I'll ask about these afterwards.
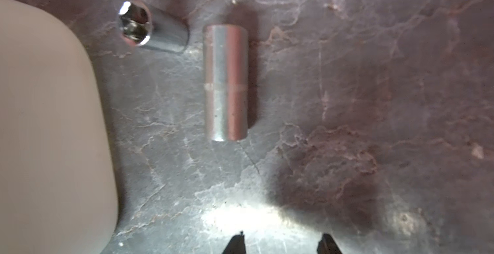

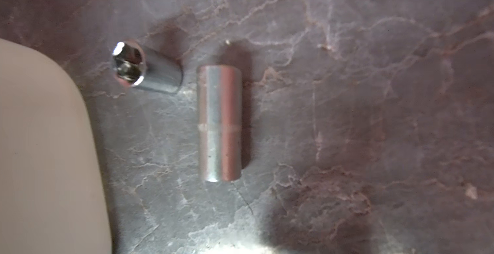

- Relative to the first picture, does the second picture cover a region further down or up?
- up
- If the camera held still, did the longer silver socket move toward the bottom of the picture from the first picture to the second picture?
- yes
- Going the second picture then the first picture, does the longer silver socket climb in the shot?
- yes
